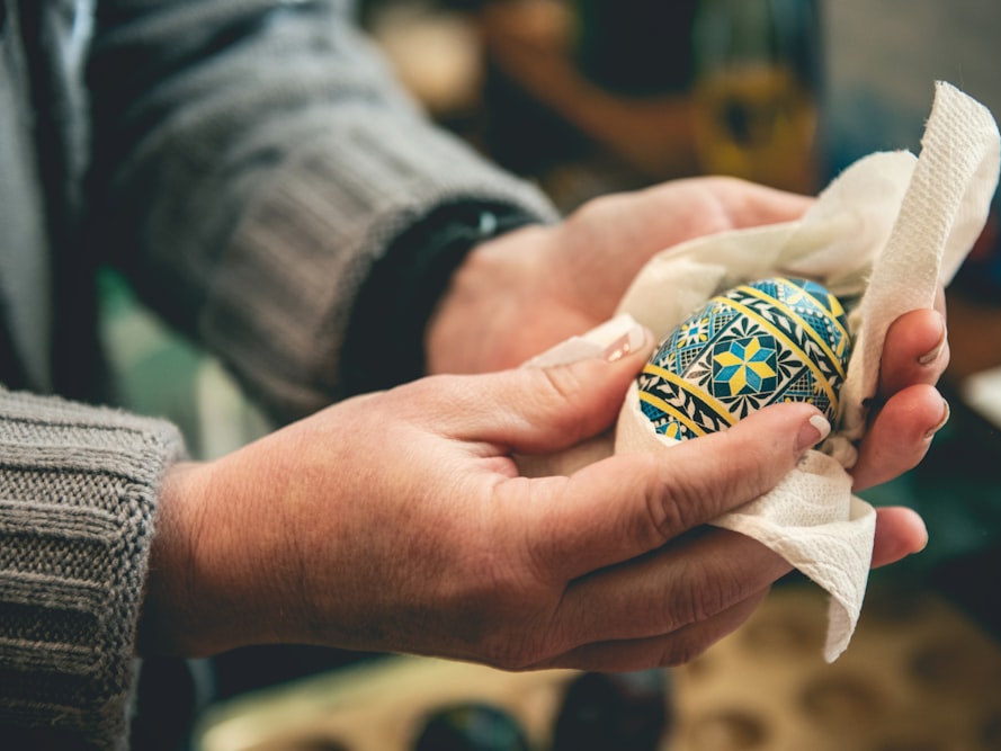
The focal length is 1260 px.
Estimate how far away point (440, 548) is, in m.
0.315
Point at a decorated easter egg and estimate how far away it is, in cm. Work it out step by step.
Location: (748, 358)
Endpoints: (642, 401), (845, 318)
Size in the image = √((845 − 642)² + (401 − 318)²) = 219 px
Physical size ≈ 5.7 cm
Depth = focal length × physical size ÷ size in the image = 1260 × 5.7 ÷ 219 = 32.8 cm
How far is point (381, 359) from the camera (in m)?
0.452
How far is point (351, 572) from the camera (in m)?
0.324
